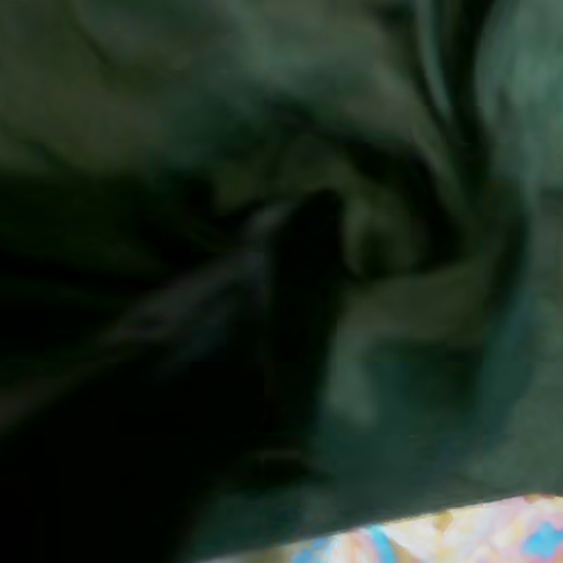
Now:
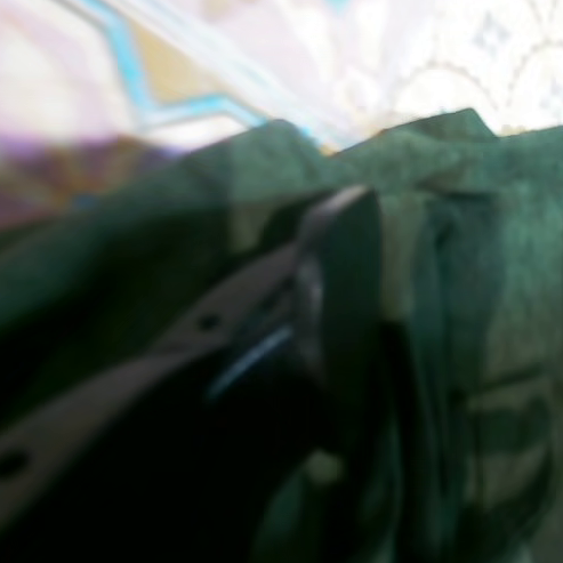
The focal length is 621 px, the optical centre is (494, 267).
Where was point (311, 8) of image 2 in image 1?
out of view
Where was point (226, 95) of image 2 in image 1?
out of view
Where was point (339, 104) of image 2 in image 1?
out of view
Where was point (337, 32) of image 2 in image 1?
out of view
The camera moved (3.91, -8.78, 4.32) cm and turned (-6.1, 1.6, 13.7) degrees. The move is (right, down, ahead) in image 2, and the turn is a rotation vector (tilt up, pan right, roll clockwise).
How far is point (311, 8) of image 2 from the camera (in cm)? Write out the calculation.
In image 1: out of view, so can't triangulate
Estimated depth ≈ 14.0 cm
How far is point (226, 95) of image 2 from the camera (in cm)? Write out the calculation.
In image 1: out of view, so can't triangulate
Estimated depth ≈ 13.4 cm
